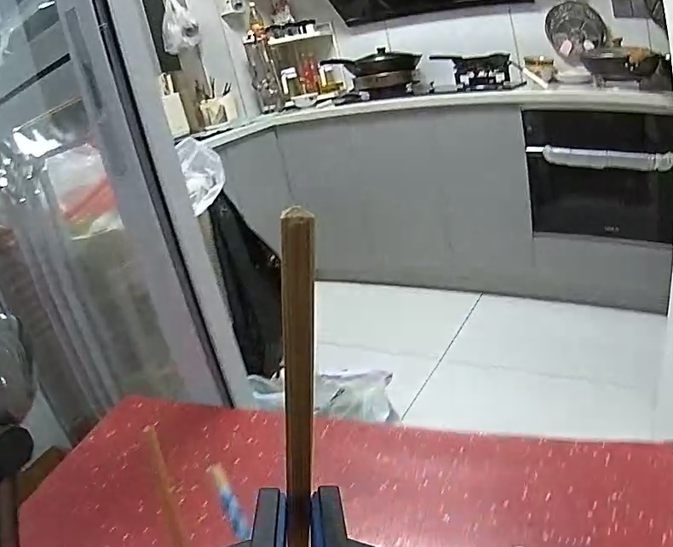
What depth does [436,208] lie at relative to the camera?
2.016 m

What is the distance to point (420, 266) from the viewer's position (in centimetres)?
216.4

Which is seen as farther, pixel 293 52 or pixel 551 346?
pixel 293 52

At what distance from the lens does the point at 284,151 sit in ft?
7.409

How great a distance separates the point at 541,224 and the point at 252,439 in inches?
60.00

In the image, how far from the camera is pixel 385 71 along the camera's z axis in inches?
81.57

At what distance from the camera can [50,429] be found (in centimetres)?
114.9

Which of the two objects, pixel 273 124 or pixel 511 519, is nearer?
pixel 511 519

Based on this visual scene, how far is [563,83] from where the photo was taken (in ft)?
6.089

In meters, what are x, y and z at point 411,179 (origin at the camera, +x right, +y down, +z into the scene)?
(0.290, -0.372, 2.017)

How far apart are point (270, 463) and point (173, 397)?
43.8cm

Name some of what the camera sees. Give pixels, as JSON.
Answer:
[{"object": "blue-striped stick", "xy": [227, 499]}, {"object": "wooden chopstick", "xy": [296, 354]}]

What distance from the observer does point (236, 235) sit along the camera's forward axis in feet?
3.388

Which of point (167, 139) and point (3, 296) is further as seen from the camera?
point (3, 296)

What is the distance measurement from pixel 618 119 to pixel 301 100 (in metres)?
1.403

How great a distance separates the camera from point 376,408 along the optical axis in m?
1.270

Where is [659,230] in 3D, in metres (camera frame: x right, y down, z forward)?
(1.120, -0.200, 1.576)

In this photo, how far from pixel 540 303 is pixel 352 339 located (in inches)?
29.48
